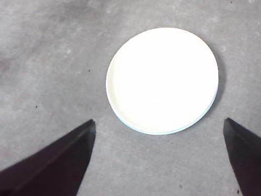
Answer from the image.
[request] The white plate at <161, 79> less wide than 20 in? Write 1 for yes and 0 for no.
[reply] 1
